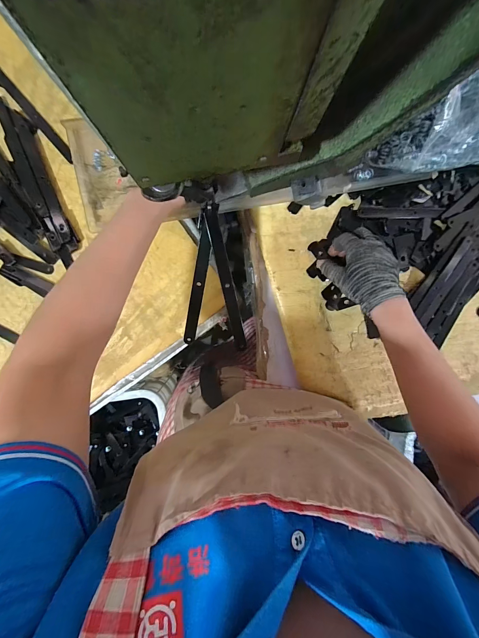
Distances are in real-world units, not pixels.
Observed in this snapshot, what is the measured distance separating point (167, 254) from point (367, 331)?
0.386 m

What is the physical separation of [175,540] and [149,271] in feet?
1.428

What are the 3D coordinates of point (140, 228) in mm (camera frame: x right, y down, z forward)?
(-111, -101, 307)

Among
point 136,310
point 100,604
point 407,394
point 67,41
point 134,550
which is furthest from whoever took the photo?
point 136,310

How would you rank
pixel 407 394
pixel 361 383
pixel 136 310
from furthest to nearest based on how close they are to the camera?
pixel 136 310
pixel 361 383
pixel 407 394

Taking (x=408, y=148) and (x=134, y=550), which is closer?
(x=134, y=550)

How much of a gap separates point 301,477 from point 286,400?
13.7cm

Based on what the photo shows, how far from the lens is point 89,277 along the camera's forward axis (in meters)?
0.289

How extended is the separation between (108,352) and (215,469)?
40.0cm

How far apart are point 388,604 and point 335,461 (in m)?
0.070

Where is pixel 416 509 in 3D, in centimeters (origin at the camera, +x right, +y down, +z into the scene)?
(10.7, 11.6, 16.9)

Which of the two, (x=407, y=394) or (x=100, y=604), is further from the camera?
(x=407, y=394)

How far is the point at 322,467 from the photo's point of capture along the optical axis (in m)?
0.188

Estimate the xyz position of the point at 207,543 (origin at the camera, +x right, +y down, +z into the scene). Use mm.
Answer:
(-19, 131, 161)

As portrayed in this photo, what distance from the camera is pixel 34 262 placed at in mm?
509

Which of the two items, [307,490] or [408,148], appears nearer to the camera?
[307,490]

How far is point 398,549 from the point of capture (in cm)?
15.9

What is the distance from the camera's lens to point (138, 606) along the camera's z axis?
144mm

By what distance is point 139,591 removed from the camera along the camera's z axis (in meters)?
0.148

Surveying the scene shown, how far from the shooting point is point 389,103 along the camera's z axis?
0.457ft

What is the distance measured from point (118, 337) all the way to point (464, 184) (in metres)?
0.678

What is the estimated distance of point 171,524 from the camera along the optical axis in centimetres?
16.6

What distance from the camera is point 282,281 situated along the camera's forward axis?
46.0 cm
